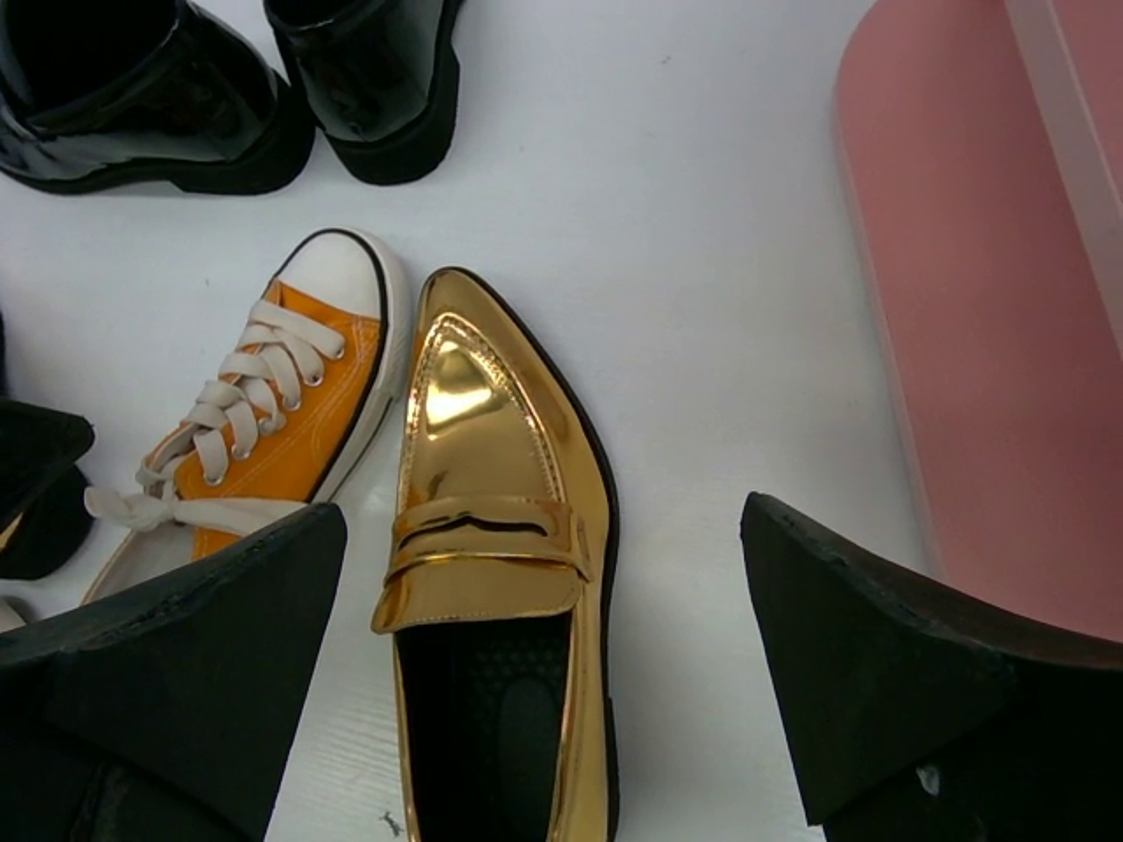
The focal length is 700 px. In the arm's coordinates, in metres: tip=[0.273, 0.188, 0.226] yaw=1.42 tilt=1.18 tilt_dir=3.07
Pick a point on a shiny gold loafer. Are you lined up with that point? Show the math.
Shiny gold loafer: at (493, 606)
Spot straight below the gripper: (629, 586)
Gap right in the image ~ -0.042 m
Gap up in the image ~ -0.014 m
Image right, in the arm's axes = (cos(yaw), sin(yaw)) = (cos(1.42), sin(1.42)) = (0.150, 0.989)
Image up, in the arm's axes = (-sin(yaw), cos(yaw)) = (-0.989, 0.150)
Move = gap right * image right + gap up * image up = -0.042 * (0.150, 0.989) + (-0.014) * (-0.989, 0.150) = (0.008, -0.044) m
New position = tip + move = (0.273, 0.188) + (0.008, -0.044) = (0.281, 0.144) m
Length of the move = sqrt(0.008**2 + (-0.044)**2) = 0.045 m
Lined up (within 0.02 m)? 0.045 >= 0.02, so no
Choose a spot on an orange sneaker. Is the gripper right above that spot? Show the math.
Orange sneaker: at (274, 434)
Spot straight below the gripper: (629, 586)
Gap right in the image ~ -0.166 m
Gap up in the image ~ 0.071 m
Image right, in the arm's axes = (cos(yaw), sin(yaw)) = (cos(1.42), sin(1.42)) = (0.150, 0.989)
Image up, in the arm's axes = (-sin(yaw), cos(yaw)) = (-0.989, 0.150)
Move = gap right * image right + gap up * image up = -0.166 * (0.150, 0.989) + 0.071 * (-0.989, 0.150) = (-0.095, -0.154) m
New position = tip + move = (0.273, 0.188) + (-0.095, -0.154) = (0.178, 0.034) m
Length of the move = sqrt((-0.095)**2 + (-0.154)**2) = 0.181 m
Lined up (within 0.02 m)? 0.181 >= 0.02, so no
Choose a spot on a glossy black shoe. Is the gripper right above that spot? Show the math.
Glossy black shoe: at (123, 92)
Spot straight below the gripper: (629, 586)
Gap right in the image ~ -0.241 m
Gap up in the image ~ 0.243 m
Image right, in the arm's axes = (cos(yaw), sin(yaw)) = (cos(1.42), sin(1.42)) = (0.150, 0.989)
Image up, in the arm's axes = (-sin(yaw), cos(yaw)) = (-0.989, 0.150)
Move = gap right * image right + gap up * image up = -0.241 * (0.150, 0.989) + 0.243 * (-0.989, 0.150) = (-0.276, -0.202) m
New position = tip + move = (0.273, 0.188) + (-0.276, -0.202) = (-0.003, -0.014) m
Length of the move = sqrt((-0.276)**2 + (-0.202)**2) = 0.342 m
Lined up (within 0.02 m)? 0.342 >= 0.02, so no
